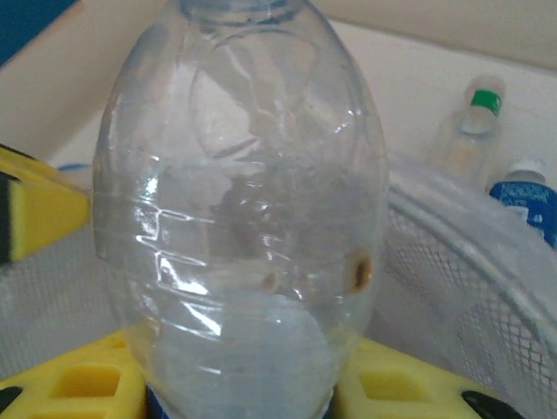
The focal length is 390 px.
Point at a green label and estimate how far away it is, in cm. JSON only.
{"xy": [484, 98], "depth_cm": 42.6}
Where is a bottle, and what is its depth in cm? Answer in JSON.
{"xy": [467, 141], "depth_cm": 45.7}
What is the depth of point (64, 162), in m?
0.64
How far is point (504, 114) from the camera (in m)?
0.46
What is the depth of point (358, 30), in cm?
60.4
